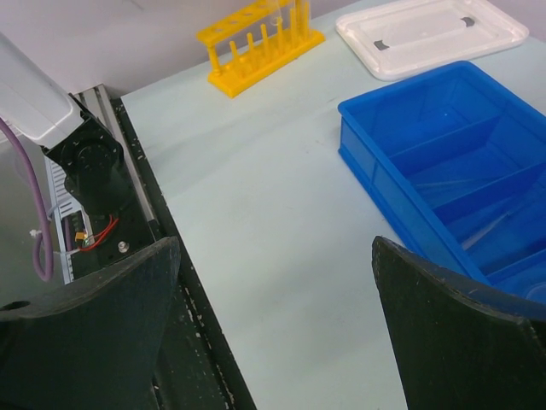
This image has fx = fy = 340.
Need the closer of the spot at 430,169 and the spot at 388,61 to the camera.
spot at 430,169

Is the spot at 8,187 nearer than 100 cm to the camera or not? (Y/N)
Y

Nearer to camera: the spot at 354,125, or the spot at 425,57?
spot at 354,125

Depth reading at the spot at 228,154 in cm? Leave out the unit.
51.0

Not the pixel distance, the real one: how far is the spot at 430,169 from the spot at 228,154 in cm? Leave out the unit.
29.0

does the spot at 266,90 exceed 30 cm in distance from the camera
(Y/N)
Y

